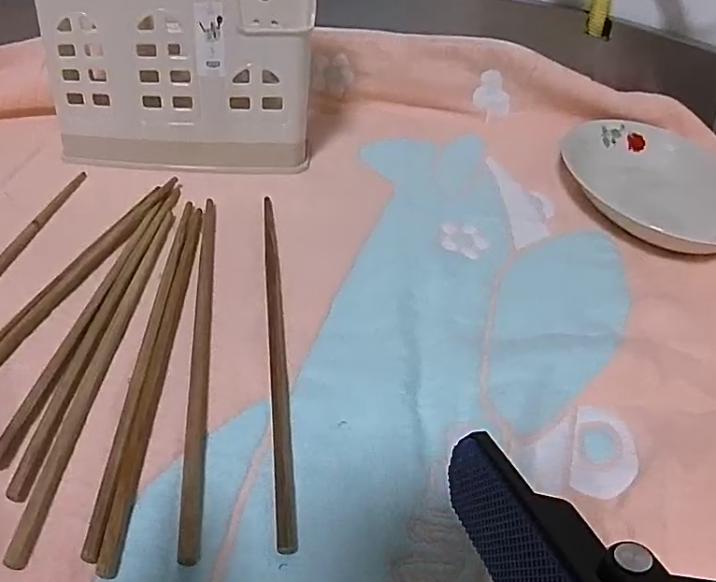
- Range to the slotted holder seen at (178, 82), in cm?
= 35.6
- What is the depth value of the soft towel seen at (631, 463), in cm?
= 24.7
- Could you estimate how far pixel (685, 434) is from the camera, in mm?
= 261
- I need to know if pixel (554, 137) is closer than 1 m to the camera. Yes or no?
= yes
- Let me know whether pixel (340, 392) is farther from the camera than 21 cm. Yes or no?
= yes
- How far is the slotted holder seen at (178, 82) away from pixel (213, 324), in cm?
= 17.8
